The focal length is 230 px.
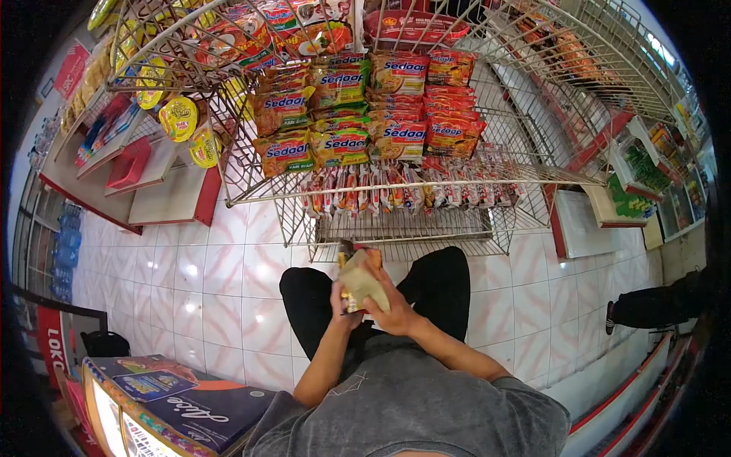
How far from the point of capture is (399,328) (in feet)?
1.298

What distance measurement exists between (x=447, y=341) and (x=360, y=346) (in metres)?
0.225

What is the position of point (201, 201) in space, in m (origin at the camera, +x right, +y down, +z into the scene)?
(-0.995, -0.199, 1.149)

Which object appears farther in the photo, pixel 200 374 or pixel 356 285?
pixel 200 374

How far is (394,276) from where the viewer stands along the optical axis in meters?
1.099

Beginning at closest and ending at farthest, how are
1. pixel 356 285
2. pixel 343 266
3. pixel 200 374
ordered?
pixel 356 285 → pixel 343 266 → pixel 200 374

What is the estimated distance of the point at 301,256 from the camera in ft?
3.837

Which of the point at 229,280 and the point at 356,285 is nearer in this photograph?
the point at 356,285

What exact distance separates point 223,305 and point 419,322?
3.681 feet

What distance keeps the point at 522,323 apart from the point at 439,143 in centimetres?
108.4

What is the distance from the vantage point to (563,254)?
3.509ft

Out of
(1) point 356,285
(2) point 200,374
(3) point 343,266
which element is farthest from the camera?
(2) point 200,374

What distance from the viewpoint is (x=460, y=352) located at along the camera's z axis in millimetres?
383

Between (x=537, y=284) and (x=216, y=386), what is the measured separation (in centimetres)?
175.8

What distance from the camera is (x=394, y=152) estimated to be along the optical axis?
50.9 centimetres

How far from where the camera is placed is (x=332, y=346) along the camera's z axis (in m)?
0.424

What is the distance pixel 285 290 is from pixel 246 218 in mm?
769

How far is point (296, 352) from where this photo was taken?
1013 millimetres

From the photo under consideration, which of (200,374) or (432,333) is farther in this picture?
(200,374)

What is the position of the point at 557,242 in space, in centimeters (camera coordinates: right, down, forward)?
(121.0, 5.7, 111.0)

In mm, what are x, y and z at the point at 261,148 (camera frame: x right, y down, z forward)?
(-232, -190, 457)

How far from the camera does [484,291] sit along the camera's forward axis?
42.33 inches

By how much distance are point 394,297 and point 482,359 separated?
229 millimetres
